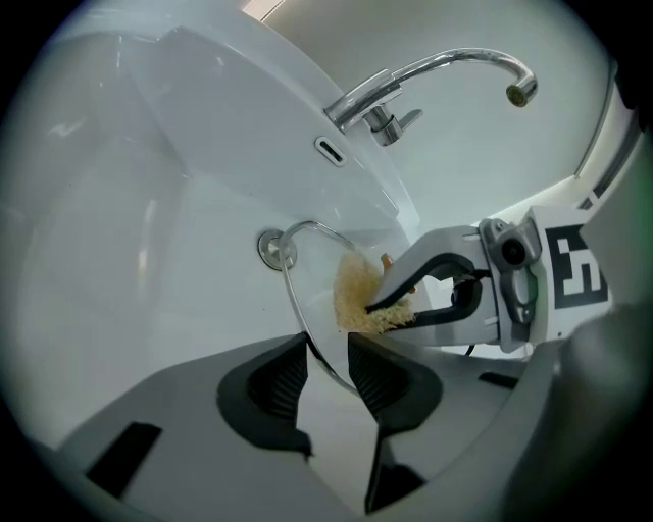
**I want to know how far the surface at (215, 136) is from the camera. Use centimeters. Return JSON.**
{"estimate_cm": 11.7}

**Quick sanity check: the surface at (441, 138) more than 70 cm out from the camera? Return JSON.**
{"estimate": false}

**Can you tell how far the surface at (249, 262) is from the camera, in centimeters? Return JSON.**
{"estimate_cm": 17.0}

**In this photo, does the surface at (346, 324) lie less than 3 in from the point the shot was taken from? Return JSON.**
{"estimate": false}

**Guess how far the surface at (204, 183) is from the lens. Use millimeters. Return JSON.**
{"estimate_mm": 143}

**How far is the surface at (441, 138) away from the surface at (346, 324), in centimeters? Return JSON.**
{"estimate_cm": 63.5}

